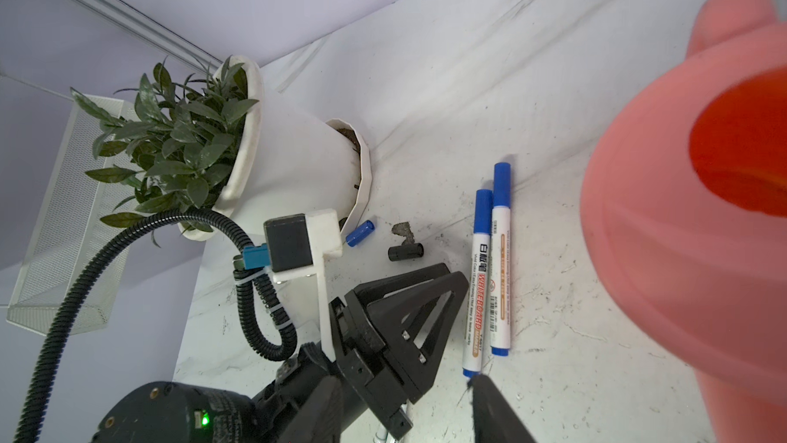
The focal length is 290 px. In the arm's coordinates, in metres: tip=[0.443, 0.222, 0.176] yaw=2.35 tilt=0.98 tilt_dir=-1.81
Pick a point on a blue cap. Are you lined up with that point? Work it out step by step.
Blue cap: pixel (483, 194)
Where the gripper would land if lowered straight down: (529, 354)
Gap right in the picture ≈ -0.015 m
Gap up in the picture ≈ 0.113 m
Picture right, in the arm's axes = (cos(yaw), sin(yaw)) = (cos(2.35), sin(2.35)) = (-0.703, 0.711)
Picture up, in the arm's axes = (-sin(yaw), cos(yaw)) = (-0.711, -0.703)
Move = gap right × picture right + gap up × picture up = -0.015 × (-0.703, 0.711) + 0.113 × (-0.711, -0.703) = (-0.070, -0.090) m
Target = tip + move = (0.443, 0.222) + (-0.070, -0.090) = (0.373, 0.132) m
Length of the move = √((-0.070)² + (-0.090)²) = 0.114 m
Lined up (within 0.02 m)? 0.114 ≥ 0.02, so no
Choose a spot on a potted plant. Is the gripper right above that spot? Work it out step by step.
Potted plant: pixel (200, 137)
Where the gripper would land if lowered straight down: (529, 354)
Gap right in the picture ≈ -0.171 m
Gap up in the picture ≈ 0.147 m
Picture right, in the arm's axes = (cos(yaw), sin(yaw)) = (cos(2.35), sin(2.35)) = (-0.703, 0.711)
Picture up, in the arm's axes = (-sin(yaw), cos(yaw)) = (-0.711, -0.703)
Move = gap right × picture right + gap up × picture up = -0.171 × (-0.703, 0.711) + 0.147 × (-0.711, -0.703) = (0.016, -0.225) m
Target = tip + move = (0.443, 0.222) + (0.016, -0.225) = (0.459, -0.003) m
Length of the move = √(0.016² + (-0.225)²) = 0.226 m
Lined up (within 0.02 m)? 0.226 ≥ 0.02, so no
